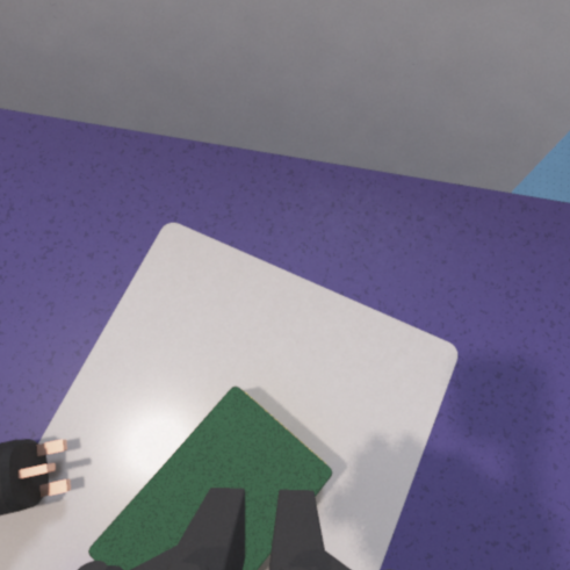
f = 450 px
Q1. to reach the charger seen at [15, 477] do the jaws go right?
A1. no

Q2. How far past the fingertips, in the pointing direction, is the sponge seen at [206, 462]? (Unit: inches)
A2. 4.9 inches

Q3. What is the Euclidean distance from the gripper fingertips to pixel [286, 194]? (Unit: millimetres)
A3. 245 millimetres

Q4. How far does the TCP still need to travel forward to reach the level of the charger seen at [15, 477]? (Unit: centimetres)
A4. 11.4 centimetres

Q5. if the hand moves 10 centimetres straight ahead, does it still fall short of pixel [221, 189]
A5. yes

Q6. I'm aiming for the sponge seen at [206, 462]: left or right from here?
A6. left

